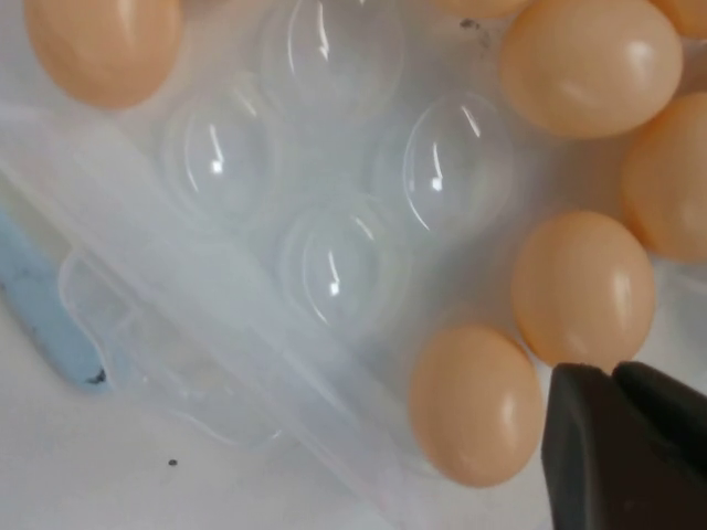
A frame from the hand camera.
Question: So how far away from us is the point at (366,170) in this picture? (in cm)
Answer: 23.8 cm

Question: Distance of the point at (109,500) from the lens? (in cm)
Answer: 25.7 cm

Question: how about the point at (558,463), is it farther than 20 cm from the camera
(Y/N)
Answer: N

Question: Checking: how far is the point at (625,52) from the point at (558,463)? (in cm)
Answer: 13.9 cm

